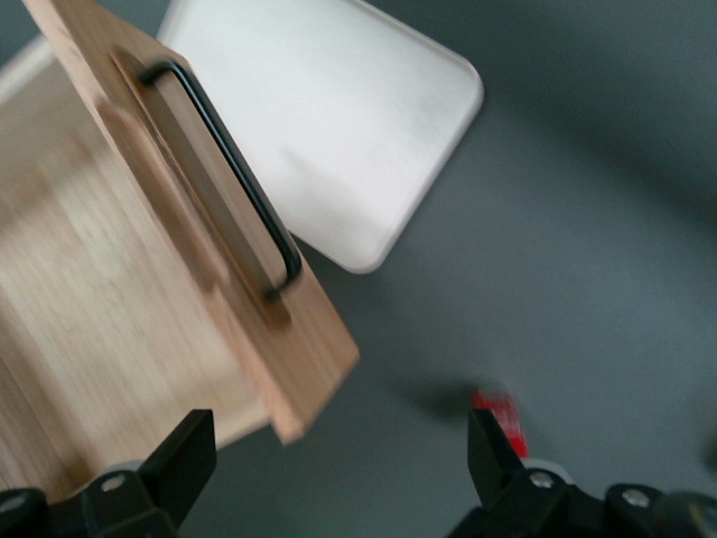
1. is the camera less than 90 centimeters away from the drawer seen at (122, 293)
yes
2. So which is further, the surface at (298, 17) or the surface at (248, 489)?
surface at (248, 489)
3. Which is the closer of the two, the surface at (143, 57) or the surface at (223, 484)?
surface at (143, 57)
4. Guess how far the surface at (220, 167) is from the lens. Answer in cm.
28.4
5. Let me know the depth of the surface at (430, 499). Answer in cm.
56.6
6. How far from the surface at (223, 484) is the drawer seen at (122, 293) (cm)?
40.4
